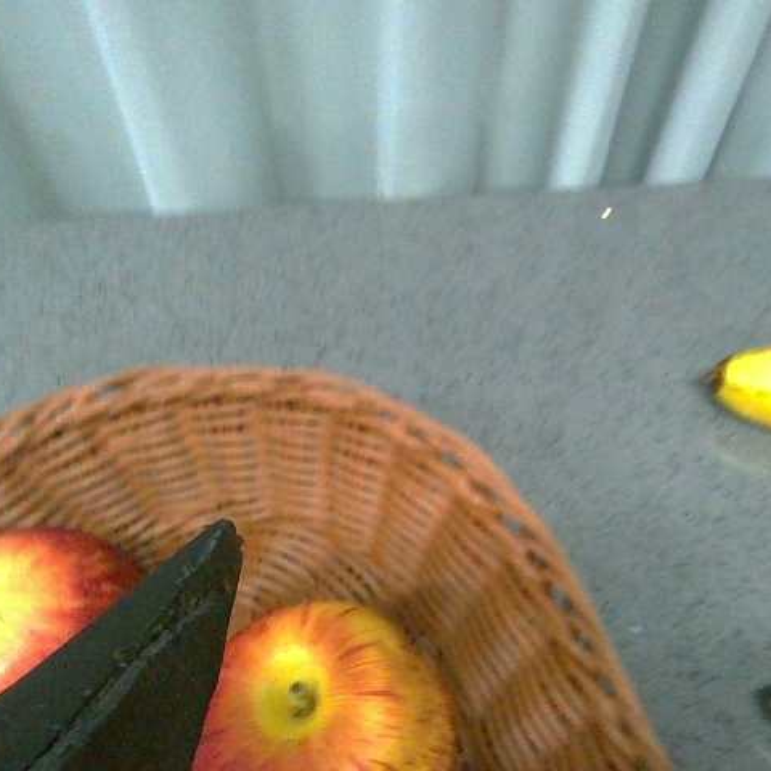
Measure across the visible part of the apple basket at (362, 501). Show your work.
Real span ≈ 21.0 cm
Edge pixels: (7, 414), (617, 658)
Span in the image = sqrt((617 - 7)^2 + (658 - 414)^2) = 657 px
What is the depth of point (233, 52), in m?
0.35
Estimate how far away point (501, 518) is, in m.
0.21
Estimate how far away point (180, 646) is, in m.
0.08
